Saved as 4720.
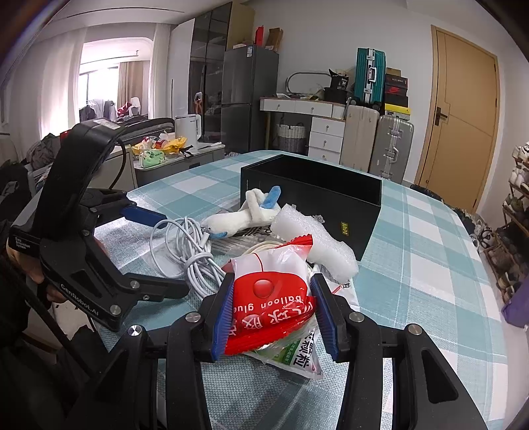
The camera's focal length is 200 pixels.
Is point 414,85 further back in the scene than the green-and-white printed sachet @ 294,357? Yes
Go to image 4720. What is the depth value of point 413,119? 1.52 meters
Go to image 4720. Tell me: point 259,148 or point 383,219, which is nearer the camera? Point 383,219
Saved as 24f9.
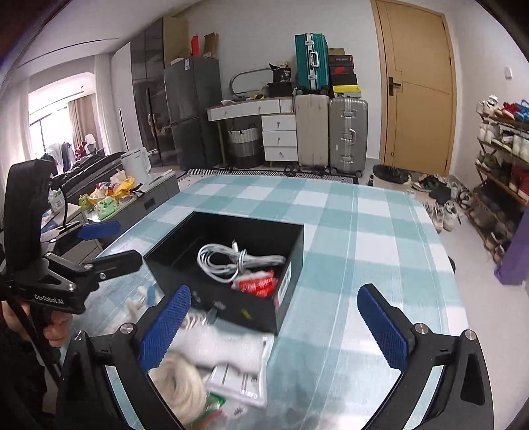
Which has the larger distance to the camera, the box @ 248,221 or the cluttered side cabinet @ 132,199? The cluttered side cabinet
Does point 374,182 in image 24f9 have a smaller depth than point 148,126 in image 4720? Yes
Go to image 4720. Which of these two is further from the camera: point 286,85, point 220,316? Point 286,85
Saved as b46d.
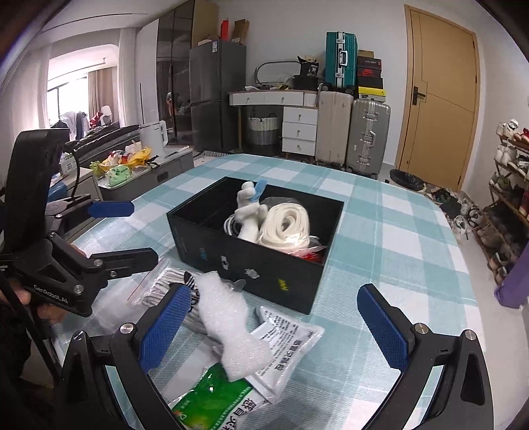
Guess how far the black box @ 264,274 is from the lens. 0.20 meters
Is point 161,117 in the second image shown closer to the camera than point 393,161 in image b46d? No
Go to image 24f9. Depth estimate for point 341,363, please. 0.17 meters
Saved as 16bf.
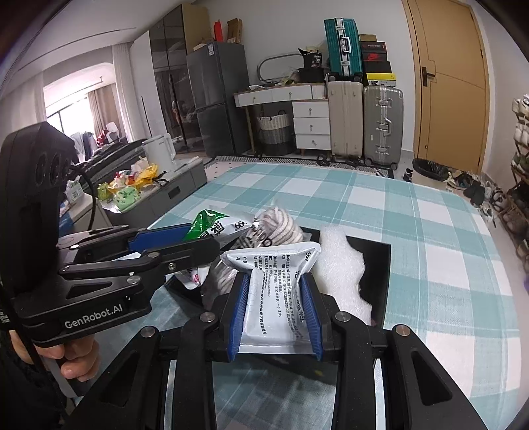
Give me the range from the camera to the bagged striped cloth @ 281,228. 0.18 meters
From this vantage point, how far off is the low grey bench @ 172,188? 0.98 meters
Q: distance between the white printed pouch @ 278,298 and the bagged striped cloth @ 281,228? 0.08 meters
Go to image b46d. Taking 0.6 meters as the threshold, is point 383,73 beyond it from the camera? Yes
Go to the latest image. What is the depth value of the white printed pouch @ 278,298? 0.10 meters
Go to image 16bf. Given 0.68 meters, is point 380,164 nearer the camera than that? No
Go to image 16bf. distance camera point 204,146 2.44 meters
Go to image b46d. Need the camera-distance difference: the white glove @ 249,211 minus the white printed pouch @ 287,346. 0.05 meters
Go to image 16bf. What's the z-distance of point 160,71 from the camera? 2.12 meters
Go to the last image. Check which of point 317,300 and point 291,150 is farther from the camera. Point 291,150
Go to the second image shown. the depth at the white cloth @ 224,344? 0.19 meters
